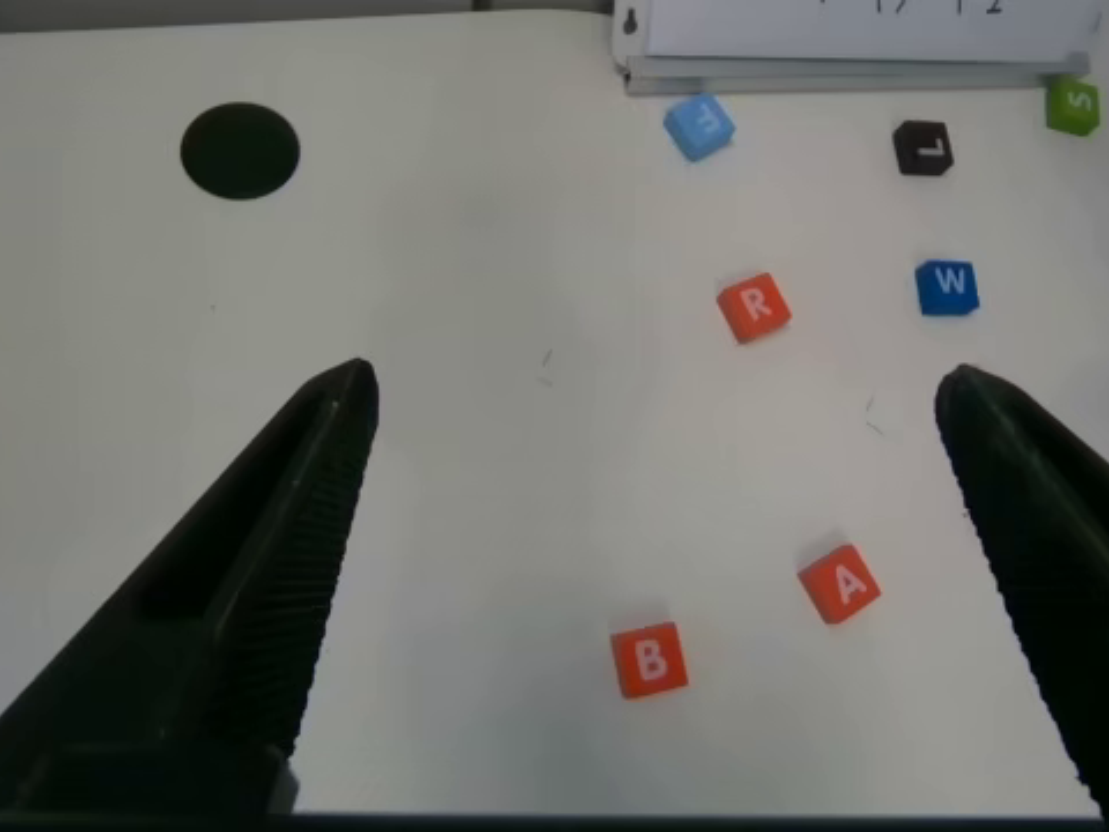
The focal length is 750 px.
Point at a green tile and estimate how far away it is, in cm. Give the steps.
Position in the image: (1070, 102)
Endpoints: (1073, 77), (1073, 135)
Size in the image = 135 - 77 = 58 px
Physical size ~ 3.8 cm
Distance = focal length * physical size / size in the image = 750 * 3.8 / 58 = 49.1 cm
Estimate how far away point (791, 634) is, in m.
0.38
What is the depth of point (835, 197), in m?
0.46
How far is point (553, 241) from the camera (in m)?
0.41
